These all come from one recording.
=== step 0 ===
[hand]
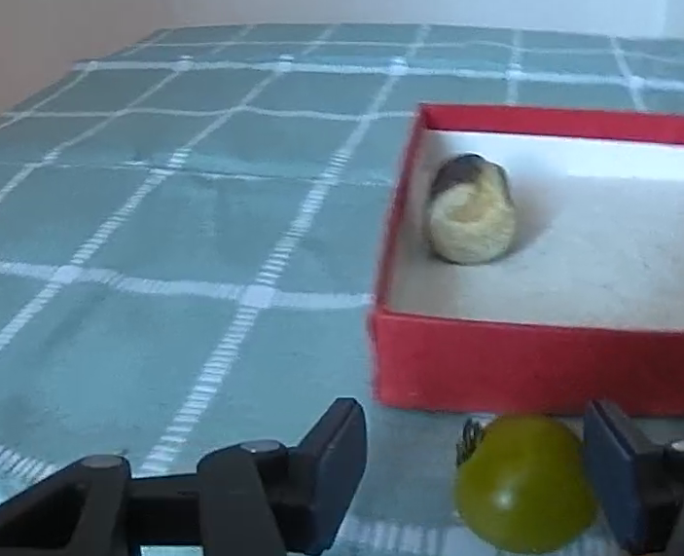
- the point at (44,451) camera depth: 8.1 inches.
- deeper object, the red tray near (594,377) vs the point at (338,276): The point at (338,276).
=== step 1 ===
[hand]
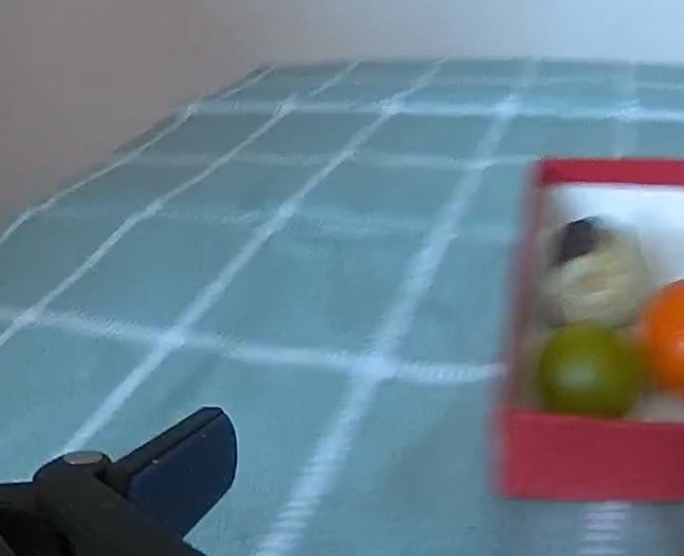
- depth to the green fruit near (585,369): 8.0 inches.
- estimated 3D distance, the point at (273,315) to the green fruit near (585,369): 5.8 inches.
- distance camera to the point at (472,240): 13.7 inches.
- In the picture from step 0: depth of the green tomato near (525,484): 6.0 inches.
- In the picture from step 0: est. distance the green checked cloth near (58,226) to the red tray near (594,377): 10.2 inches.
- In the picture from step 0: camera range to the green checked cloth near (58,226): 13.2 inches.
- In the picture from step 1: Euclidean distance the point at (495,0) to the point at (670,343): 28.4 inches.
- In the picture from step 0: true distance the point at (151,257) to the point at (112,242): 1.0 inches.
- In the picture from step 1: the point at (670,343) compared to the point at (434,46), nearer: The point at (670,343).
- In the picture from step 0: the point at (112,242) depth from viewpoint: 12.5 inches.
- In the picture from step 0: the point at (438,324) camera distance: 7.5 inches.
